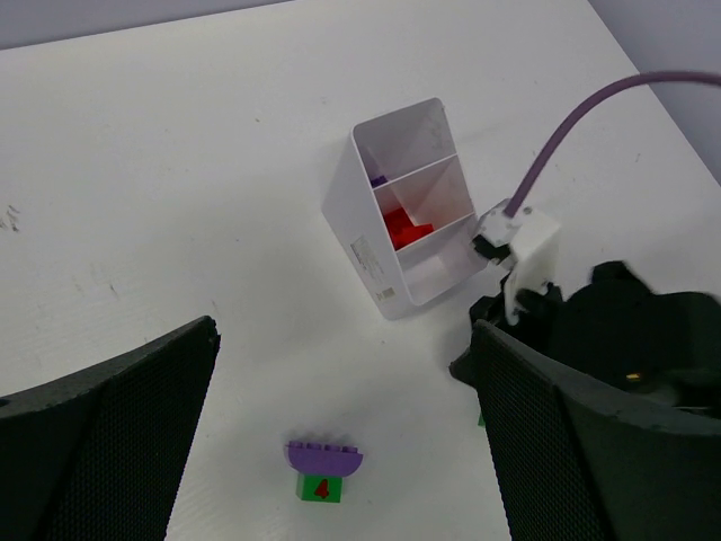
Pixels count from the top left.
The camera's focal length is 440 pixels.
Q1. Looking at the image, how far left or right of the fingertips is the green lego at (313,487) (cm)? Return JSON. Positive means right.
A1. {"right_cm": -3.0}

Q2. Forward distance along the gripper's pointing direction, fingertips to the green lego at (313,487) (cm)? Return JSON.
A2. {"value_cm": 0.9}

